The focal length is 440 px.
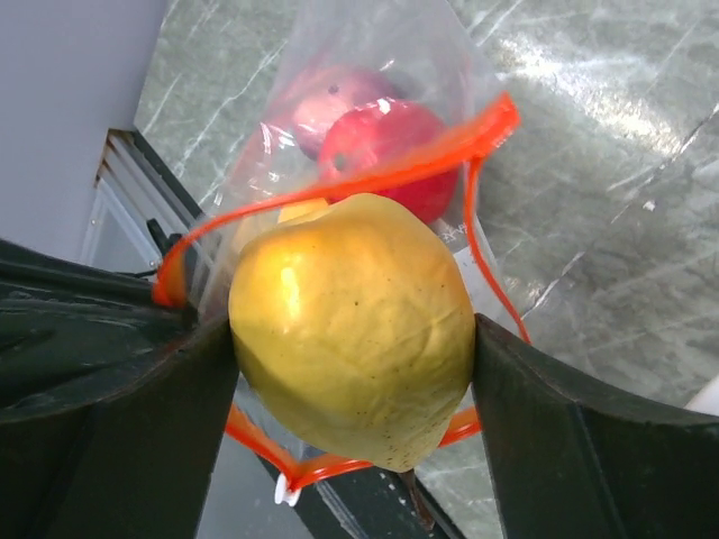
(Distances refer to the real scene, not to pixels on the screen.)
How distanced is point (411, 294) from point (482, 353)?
0.031 metres

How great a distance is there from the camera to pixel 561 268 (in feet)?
0.890

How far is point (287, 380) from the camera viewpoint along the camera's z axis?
0.119 m

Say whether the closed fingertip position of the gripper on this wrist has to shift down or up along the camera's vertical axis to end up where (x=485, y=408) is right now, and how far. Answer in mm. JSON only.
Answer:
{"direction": "down", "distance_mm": 23}

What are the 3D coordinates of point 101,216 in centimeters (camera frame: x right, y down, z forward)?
(-38.0, -7.3, 62.5)

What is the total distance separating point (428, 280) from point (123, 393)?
77 mm

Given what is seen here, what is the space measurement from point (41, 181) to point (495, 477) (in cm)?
66.1

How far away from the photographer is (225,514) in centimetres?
50.6

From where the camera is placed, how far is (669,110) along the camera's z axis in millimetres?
232

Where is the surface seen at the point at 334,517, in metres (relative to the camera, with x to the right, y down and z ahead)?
(-0.031, 0.228, 0.400)

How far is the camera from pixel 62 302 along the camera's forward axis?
0.385 feet

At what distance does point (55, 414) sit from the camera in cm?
6.4

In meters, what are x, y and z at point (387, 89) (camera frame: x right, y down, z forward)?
(0.014, -0.134, 0.331)

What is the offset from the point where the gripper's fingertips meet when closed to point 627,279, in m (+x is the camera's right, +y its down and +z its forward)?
(0.154, -0.012, 0.101)

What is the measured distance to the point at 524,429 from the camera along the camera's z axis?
96mm

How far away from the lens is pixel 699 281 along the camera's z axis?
9.08 inches

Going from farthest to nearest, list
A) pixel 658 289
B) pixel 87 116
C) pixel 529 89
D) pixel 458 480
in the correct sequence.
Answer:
pixel 87 116 → pixel 458 480 → pixel 529 89 → pixel 658 289

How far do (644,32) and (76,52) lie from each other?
555mm

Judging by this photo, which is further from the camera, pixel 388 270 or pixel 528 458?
pixel 388 270

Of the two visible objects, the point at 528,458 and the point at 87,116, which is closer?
the point at 528,458

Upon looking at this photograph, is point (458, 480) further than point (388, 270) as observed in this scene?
Yes

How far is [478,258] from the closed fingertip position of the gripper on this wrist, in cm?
17.2

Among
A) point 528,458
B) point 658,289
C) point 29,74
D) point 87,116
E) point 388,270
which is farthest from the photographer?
point 87,116

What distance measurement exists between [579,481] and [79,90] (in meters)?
0.638

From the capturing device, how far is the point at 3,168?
526 millimetres

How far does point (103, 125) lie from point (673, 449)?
2.216 feet

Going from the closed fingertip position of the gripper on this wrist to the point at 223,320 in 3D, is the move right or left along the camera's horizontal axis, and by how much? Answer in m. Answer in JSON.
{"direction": "left", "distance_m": 0.039}
